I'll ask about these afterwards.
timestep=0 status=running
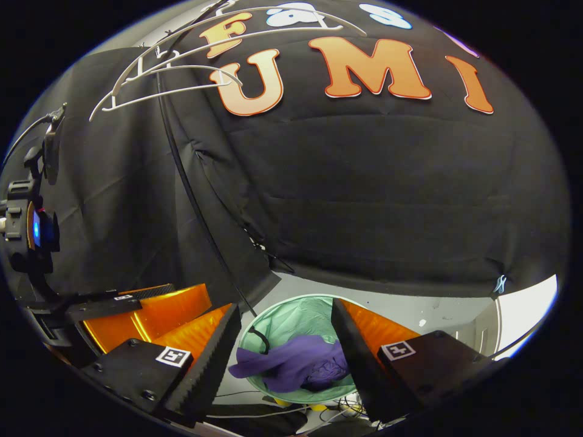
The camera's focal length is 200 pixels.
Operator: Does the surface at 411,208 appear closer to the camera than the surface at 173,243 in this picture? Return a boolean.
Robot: True
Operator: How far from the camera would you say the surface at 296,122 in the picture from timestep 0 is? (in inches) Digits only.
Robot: 23.3
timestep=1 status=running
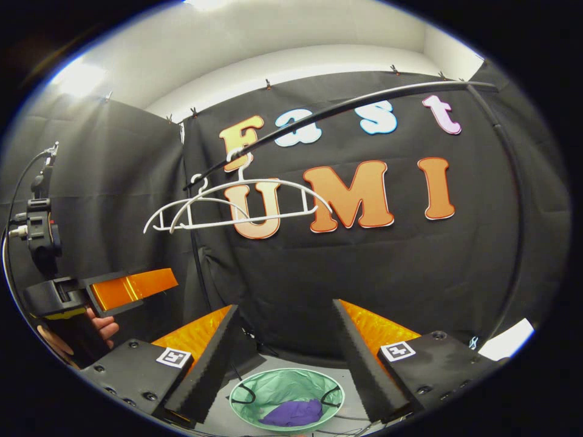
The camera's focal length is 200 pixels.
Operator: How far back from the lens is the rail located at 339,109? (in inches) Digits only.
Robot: 10.2
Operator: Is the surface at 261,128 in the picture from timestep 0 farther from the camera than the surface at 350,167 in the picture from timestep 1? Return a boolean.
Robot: False
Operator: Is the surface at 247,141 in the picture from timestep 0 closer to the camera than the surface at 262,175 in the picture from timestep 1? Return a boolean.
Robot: True
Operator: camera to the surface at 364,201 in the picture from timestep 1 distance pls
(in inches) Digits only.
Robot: 30.8
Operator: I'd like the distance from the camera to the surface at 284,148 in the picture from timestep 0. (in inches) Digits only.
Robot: 26.2
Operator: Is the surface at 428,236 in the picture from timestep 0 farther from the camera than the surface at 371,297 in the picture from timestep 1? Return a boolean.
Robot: False
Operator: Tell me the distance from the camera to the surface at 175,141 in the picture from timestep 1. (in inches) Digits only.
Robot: 46.1
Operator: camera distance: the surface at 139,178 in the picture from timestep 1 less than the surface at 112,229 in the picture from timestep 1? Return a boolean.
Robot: False
